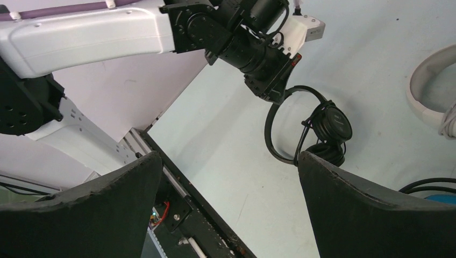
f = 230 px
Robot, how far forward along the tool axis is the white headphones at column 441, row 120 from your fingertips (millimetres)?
148mm
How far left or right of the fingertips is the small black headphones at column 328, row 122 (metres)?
right by 0.160m
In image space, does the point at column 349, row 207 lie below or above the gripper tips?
below
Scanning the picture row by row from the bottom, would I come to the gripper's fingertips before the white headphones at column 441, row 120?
yes
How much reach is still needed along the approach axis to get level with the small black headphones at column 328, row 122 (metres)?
0.166m
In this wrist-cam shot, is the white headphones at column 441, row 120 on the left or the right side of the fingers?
right
